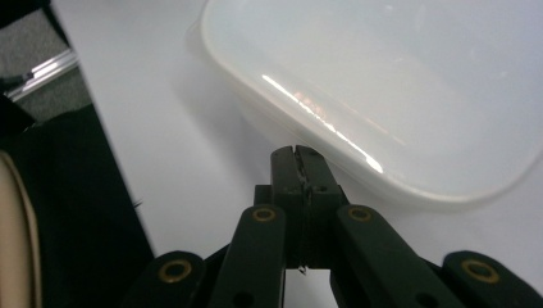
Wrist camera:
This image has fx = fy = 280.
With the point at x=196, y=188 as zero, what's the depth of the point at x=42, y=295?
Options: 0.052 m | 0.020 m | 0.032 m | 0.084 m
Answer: 0.052 m
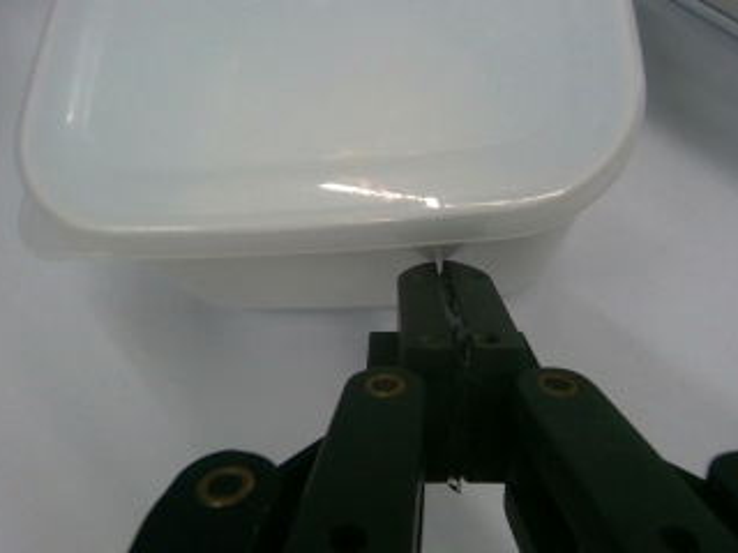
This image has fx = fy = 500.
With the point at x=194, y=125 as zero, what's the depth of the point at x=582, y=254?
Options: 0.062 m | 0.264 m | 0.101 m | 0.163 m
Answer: 0.062 m
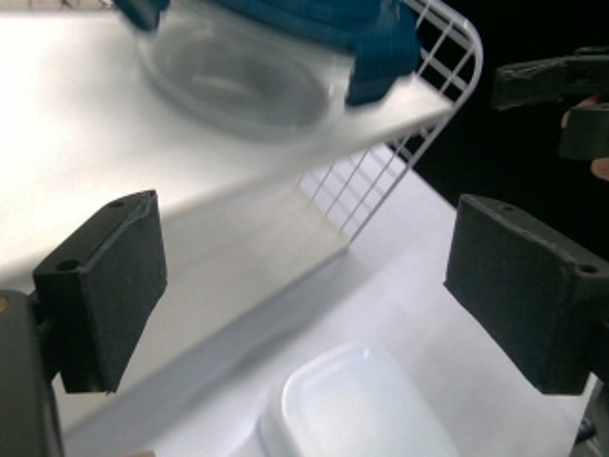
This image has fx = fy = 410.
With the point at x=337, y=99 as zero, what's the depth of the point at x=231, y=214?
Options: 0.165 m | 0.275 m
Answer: 0.165 m
